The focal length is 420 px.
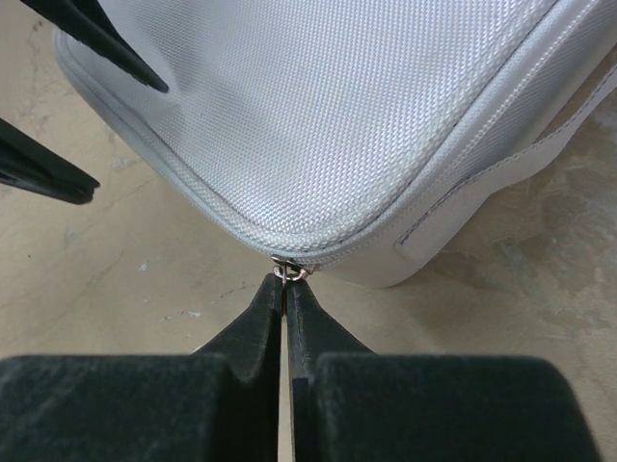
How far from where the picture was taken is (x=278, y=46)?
0.490 ft

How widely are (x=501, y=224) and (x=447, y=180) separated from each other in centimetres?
8.4

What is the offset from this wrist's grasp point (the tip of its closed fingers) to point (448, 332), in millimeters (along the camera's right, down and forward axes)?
(72, 28, 41)

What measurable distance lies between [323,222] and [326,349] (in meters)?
0.047

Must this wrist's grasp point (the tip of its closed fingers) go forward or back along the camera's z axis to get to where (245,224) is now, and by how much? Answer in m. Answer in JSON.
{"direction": "back", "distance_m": 0.019}

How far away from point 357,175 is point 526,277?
0.354ft

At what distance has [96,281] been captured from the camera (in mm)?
288

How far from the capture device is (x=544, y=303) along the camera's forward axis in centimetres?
17.9

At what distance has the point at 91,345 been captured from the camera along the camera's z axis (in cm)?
27.7

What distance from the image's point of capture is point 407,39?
0.128 m

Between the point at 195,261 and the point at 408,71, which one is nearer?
the point at 408,71

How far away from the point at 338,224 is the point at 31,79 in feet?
1.329

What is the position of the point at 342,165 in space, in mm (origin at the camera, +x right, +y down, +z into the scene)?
(10, -19, 124)

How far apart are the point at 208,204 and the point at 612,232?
16.2 centimetres

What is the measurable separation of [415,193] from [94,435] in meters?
0.101

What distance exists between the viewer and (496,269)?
7.44 inches

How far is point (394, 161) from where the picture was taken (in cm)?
11.7

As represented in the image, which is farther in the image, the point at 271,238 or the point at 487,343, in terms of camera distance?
the point at 487,343

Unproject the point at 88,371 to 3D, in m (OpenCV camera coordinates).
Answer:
(-0.018, 0.011, 0.033)

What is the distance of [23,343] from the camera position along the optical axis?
0.305 m

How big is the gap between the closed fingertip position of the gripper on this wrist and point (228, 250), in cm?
10.7

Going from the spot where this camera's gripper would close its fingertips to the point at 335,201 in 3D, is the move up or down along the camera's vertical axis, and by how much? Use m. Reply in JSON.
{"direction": "up", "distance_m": 0.026}

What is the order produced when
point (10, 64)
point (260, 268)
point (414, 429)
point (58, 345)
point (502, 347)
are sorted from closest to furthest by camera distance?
point (414, 429), point (502, 347), point (260, 268), point (58, 345), point (10, 64)

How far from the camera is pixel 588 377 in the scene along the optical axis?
16.7 cm

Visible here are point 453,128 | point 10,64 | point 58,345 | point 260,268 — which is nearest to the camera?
point 453,128

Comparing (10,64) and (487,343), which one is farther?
(10,64)

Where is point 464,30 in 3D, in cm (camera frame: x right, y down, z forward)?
(4.4, -5.6, 12.0)
